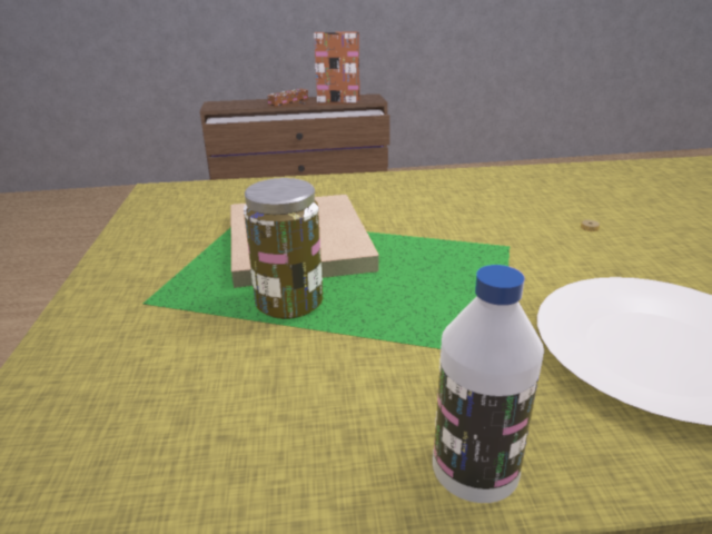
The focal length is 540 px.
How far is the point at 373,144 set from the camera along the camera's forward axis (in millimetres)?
2172

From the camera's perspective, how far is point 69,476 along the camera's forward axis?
42.7 cm

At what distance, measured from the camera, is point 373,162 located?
223.9cm

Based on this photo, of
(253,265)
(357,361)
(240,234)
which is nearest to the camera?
(357,361)

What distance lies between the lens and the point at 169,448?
17.73 inches

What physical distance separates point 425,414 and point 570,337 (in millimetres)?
189

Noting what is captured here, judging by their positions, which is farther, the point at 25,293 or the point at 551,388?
the point at 25,293

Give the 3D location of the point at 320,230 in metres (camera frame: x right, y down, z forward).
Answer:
(-0.050, -0.051, 0.766)

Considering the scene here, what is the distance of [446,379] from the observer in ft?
1.217

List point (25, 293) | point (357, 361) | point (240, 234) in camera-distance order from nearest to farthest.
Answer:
point (357, 361), point (240, 234), point (25, 293)

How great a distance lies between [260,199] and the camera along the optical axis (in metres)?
0.551

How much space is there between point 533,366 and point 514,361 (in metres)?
0.015

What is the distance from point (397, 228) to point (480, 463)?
1.617 ft

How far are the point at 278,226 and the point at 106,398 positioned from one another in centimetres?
23.1

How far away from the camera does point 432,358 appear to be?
1.805 feet

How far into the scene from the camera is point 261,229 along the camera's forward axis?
0.559 meters

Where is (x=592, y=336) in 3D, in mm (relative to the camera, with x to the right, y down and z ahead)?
(251, 74, 573)

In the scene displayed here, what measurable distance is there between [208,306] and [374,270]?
214mm

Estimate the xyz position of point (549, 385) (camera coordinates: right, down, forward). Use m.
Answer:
(0.183, 0.113, 0.512)

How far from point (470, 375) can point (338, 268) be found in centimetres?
36.5

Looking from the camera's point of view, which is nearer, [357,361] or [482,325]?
[482,325]

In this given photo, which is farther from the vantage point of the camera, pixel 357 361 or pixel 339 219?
pixel 339 219

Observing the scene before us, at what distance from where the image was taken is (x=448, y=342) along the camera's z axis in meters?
0.365
